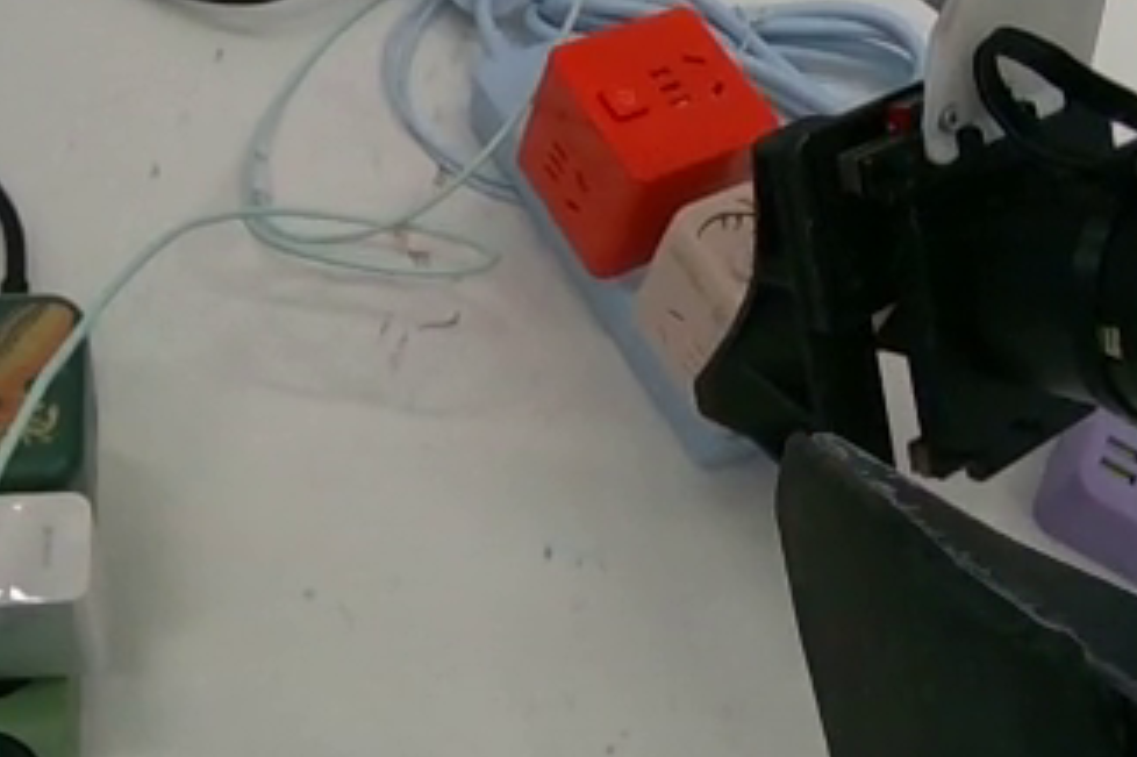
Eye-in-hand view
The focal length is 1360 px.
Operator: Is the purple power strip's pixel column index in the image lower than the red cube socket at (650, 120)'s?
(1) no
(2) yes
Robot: 1
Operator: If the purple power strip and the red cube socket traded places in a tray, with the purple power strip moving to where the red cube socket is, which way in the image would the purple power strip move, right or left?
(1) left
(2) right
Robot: 1
